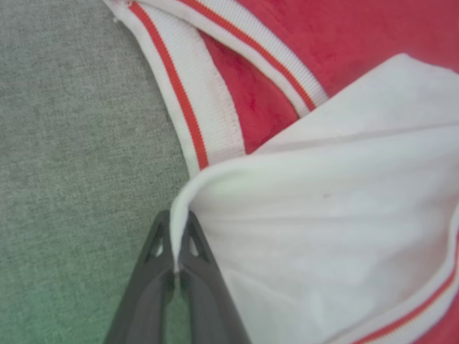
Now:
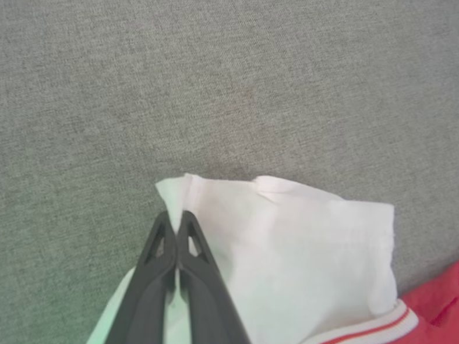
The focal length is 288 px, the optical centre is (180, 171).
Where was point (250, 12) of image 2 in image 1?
out of view
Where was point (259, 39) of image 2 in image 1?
out of view
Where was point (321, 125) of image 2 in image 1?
out of view
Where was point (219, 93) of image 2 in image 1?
out of view
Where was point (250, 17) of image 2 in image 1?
out of view
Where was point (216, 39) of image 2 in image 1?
out of view
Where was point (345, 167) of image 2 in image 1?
out of view
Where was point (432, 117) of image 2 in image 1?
out of view
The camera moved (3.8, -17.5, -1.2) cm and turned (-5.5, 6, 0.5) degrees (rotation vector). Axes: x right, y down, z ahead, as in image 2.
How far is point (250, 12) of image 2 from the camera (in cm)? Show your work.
Same point in image 1: out of view, so can't triangulate
Depth by eye: about 16.0 cm
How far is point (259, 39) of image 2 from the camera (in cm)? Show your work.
Same point in image 1: out of view, so can't triangulate
Depth by eye: about 15.7 cm
